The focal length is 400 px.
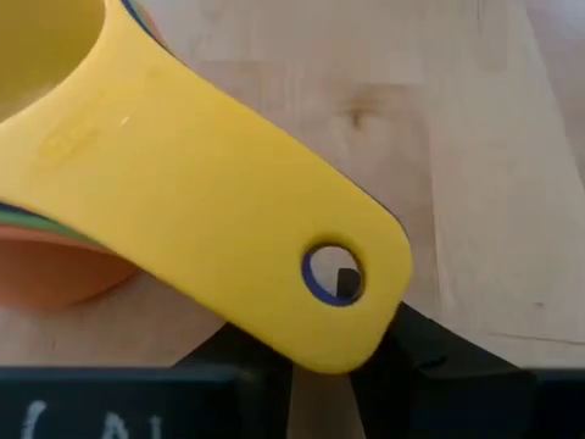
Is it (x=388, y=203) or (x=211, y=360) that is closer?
(x=211, y=360)

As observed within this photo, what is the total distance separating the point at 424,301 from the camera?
10.7cm

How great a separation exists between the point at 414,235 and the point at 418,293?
0.060ft

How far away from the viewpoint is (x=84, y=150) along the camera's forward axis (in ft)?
0.18

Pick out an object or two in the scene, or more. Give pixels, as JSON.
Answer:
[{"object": "yellow handle", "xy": [340, 274]}]

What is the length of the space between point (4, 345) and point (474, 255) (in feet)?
0.44

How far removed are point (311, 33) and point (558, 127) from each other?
10.4 centimetres

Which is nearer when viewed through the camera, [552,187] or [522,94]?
[552,187]

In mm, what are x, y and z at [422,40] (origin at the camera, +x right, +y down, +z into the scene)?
(55, -76, 169)

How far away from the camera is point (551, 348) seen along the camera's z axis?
0.316 feet

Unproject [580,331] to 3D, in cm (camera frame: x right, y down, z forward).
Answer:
(7.1, 2.7, 9.9)

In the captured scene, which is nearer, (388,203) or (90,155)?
(90,155)

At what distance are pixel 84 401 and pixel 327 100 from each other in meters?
0.14

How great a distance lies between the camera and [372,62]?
6.39 inches

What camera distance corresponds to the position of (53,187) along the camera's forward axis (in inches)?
2.08

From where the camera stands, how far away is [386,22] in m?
0.18

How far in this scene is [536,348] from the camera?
97mm

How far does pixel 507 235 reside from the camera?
11.7 centimetres
